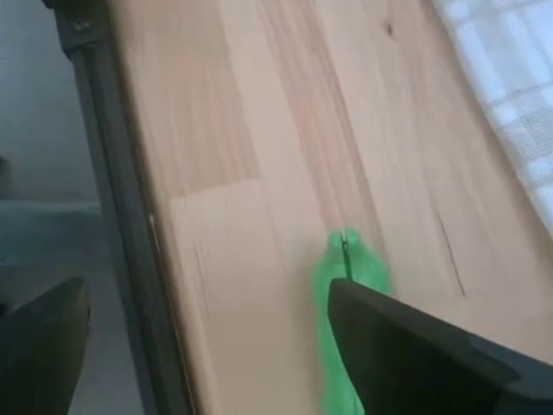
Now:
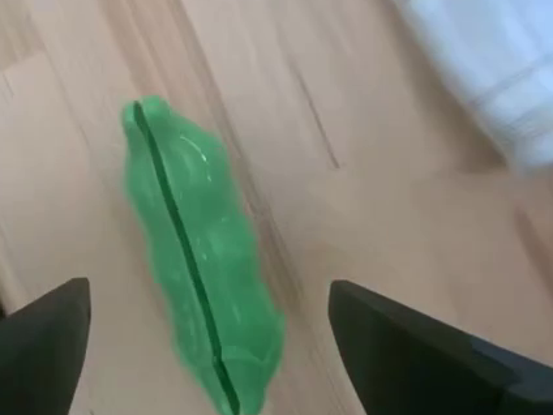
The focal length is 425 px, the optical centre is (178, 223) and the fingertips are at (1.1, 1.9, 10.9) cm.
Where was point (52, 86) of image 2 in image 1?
[261, 203]
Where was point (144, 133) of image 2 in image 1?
[343, 253]
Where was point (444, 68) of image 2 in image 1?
out of view
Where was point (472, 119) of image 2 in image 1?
out of view
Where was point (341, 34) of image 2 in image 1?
[478, 202]
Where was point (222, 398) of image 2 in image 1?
out of view
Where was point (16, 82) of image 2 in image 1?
[236, 195]
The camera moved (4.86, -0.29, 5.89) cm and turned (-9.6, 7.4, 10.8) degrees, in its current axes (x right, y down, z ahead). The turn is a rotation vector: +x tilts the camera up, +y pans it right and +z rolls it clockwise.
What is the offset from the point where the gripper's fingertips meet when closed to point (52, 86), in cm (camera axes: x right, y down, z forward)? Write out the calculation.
Same point in image 1: (261, 203)
Lens distortion: small
With the camera's turn undone = (261, 203) rotated by (9.6, -7.4, -10.8) degrees = (195, 121)
Shift in x = 195 - 52 = 143 px
Pixels from centre = 195 - 178 = 17 px
Depth = (focal length * move right - pixels from centre * move ahead) / shift = (425 * 4.86 - 17 * 5.89) / 143 = (2065.5 - 100.13) / 143 = 1965.37 / 143 = 13.7 cm
Right of the camera = (x - centre x) * depth / focal length = (52 - 178) * 13.7 / 425 = -4.1 cm
Down from the camera = (y - centre y) * depth / focal length = (86 - 223) * 13.7 / 425 = -4.4 cm
Offset = (right, down, depth) - fingertips = (-4.1, -4.4, 13.7) - (1.1, 1.9, 10.9) = (-5.2, -6.3, 2.8) cm
Is that point where the fingertips would close? no
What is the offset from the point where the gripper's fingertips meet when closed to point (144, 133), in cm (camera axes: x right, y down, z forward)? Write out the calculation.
Same point in image 1: (343, 253)
Lens distortion: small
With the camera's turn undone = (343, 253) rotated by (9.6, -7.4, -10.8) degrees = (280, 157)
Shift in x = 280 - 144 = 136 px
Pixels from centre = 280 - 178 = 102 px
Depth = (focal length * move right - pixels from centre * move ahead) / shift = (425 * 4.86 - 102 * 5.89) / 136 = (2065.5 - 600.78) / 136 = 1464.72 / 136 = 10.8 cm
Right of the camera = (x - centre x) * depth / focal length = (144 - 178) * 10.8 / 425 = -0.9 cm
Down from the camera = (y - centre y) * depth / focal length = (133 - 223) * 10.8 / 425 = -2.3 cm
Offset = (right, down, depth) - fingertips = (-0.9, -2.3, 10.8) - (1.1, 1.9, 10.9) = (-2.0, -4.2, -0.1) cm
Is that point where the fingertips would close? no
